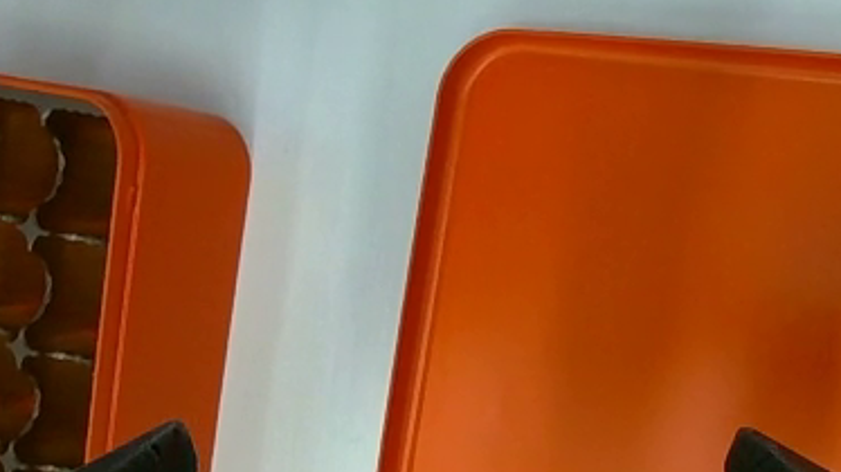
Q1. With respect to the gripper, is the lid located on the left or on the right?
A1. right

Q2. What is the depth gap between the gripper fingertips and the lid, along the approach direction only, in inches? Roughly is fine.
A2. roughly 3 inches

